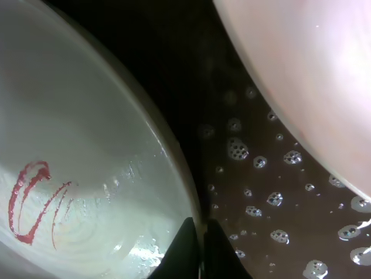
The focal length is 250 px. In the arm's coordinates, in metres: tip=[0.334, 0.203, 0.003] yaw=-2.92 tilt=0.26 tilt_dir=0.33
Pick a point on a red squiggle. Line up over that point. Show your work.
Red squiggle: pixel (26, 237)
Spot straight below the gripper: (205, 216)
Error right in the picture ≈ -0.102 m
Error up in the picture ≈ -0.038 m
Picture right, in the arm's axes = (cos(yaw), sin(yaw)) = (cos(-2.92), sin(-2.92)) = (-0.976, -0.220)
Picture up, in the arm's axes = (-sin(yaw), cos(yaw)) = (0.220, -0.976)
Move = error right × picture right + error up × picture up = -0.102 × (-0.976, -0.220) + (-0.038) × (0.220, -0.976) = (0.091, 0.060) m
Target = tip + move = (0.334, 0.203) + (0.091, 0.060) = (0.425, 0.263) m
Distance to move = √(0.091² + 0.060²) = 0.109 m
Lined up to begin with (within 0.02 m)? 0.109 ≥ 0.02, so no
